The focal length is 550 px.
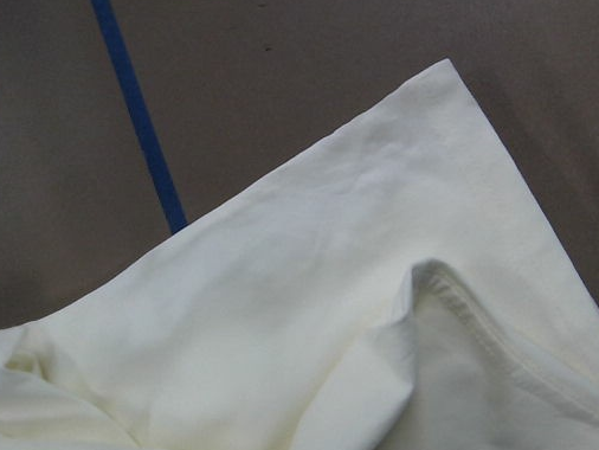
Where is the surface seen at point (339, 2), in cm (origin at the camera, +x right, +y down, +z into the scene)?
(1.8, -10.2, 24.8)

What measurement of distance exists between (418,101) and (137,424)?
7.86 inches

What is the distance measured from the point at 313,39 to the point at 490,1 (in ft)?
0.259

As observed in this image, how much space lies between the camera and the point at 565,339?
0.219m

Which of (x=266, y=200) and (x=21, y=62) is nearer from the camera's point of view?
(x=266, y=200)

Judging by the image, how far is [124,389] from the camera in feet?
0.885

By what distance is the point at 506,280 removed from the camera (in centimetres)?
22.6

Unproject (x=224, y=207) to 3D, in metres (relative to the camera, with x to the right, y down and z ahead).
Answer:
(-0.036, -0.008, 0.262)

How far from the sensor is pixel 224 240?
0.858 feet

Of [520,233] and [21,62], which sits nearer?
[520,233]

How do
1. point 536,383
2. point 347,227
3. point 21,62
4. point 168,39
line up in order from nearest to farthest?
point 536,383 < point 347,227 < point 168,39 < point 21,62

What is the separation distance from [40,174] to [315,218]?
6.05 inches

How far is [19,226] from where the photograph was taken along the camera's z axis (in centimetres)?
29.8

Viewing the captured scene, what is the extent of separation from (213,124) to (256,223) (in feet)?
0.175

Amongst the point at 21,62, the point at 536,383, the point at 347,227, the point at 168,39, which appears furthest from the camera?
the point at 21,62

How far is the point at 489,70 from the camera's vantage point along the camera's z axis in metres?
0.232

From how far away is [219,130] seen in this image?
265 mm

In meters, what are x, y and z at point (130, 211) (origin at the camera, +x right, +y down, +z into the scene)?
(-0.086, -0.007, 0.280)

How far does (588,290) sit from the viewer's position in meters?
0.224

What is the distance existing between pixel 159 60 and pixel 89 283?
120mm

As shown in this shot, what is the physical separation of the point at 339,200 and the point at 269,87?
6.5 centimetres

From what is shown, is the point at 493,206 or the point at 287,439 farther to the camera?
the point at 287,439

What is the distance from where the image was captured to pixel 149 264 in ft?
0.897
